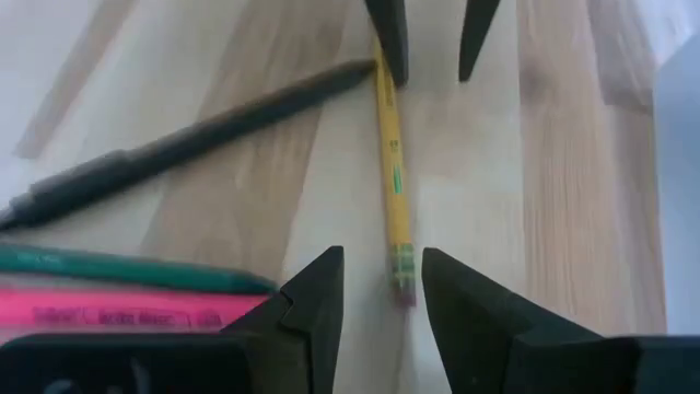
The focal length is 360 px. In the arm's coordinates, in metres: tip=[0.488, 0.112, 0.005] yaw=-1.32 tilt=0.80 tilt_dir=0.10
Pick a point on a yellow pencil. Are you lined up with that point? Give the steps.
Yellow pencil: at (389, 125)
Spot straight below the gripper: (376, 271)
Offset right in the image ≈ 0.006 m
Offset up in the image ≈ 0.060 m
Image right, in the arm's axes = (cos(yaw), sin(yaw)) = (cos(-1.32), sin(-1.32)) = (0.248, -0.969)
Image up, in the arm's axes = (-sin(yaw), cos(yaw)) = (0.969, 0.248)
Move = offset right × image right + offset up × image up = 0.006 × (0.248, -0.969) + 0.060 × (0.969, 0.248) = (0.060, 0.009) m
Target = tip + move = (0.488, 0.112) + (0.060, 0.009) = (0.548, 0.121) m
Length of the move = √(0.060² + 0.009²) = 0.061 m
Lined up (within 0.02 m)? 0.061 ≥ 0.02, so no
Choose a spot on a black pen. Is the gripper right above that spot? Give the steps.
Black pen: at (67, 192)
Spot straight below the gripper: (376, 271)
Offset right in the image ≈ -0.102 m
Offset up in the image ≈ 0.020 m
Image right, in the arm's axes = (cos(yaw), sin(yaw)) = (cos(-1.32), sin(-1.32)) = (0.248, -0.969)
Image up, in the arm's axes = (-sin(yaw), cos(yaw)) = (0.969, 0.248)
Move = offset right × image right + offset up × image up = -0.102 × (0.248, -0.969) + 0.020 × (0.969, 0.248) = (-0.006, 0.104) m
Target = tip + move = (0.488, 0.112) + (-0.006, 0.104) = (0.482, 0.216) m
Length of the move = √((-0.006)² + 0.104²) = 0.104 m
Lined up (within 0.02 m)? 0.104 ≥ 0.02, so no
